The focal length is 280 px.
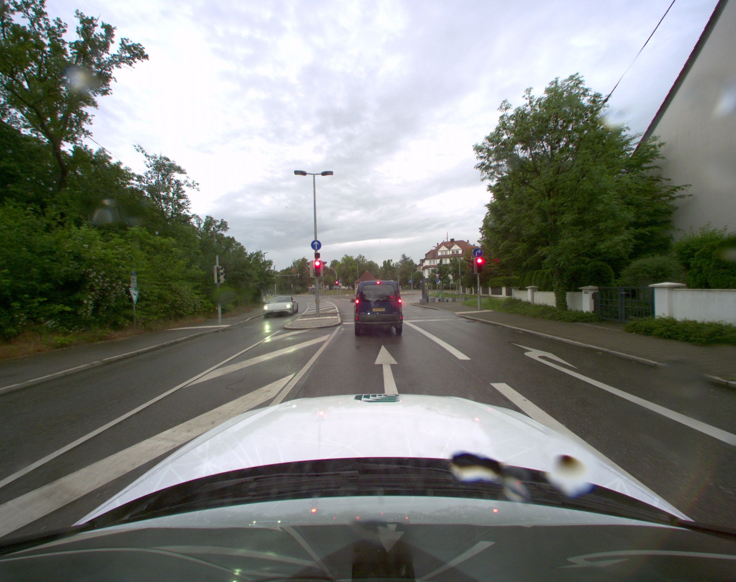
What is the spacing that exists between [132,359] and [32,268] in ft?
21.0

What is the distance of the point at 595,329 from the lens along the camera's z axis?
853 centimetres

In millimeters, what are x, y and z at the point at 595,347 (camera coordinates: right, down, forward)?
(5225, 1337, 6474)

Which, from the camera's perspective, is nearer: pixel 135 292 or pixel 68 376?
pixel 68 376

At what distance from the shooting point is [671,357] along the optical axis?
5.27m

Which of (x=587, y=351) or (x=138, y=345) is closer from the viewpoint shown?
(x=587, y=351)

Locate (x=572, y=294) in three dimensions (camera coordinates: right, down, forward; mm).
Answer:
(8243, 198, 11392)

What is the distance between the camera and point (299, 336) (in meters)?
9.54

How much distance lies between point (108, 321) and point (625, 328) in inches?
753

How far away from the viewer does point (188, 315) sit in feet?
55.1

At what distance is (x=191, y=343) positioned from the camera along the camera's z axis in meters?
9.70

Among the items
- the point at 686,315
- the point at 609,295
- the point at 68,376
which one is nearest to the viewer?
the point at 68,376

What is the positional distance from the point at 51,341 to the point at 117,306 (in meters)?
2.49

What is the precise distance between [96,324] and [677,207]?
27.2 metres

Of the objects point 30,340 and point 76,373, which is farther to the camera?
point 30,340

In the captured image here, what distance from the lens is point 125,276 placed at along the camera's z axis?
36.7 ft

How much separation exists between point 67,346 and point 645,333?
1819 cm

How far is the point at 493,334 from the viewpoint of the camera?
8.84 metres

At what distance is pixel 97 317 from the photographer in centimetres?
1144

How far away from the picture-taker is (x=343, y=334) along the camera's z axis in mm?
9441

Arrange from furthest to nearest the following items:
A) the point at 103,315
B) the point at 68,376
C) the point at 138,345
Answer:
the point at 103,315
the point at 138,345
the point at 68,376

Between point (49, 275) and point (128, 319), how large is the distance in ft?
10.8

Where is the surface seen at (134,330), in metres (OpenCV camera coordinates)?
(-10.97, 1.88, 12.67)
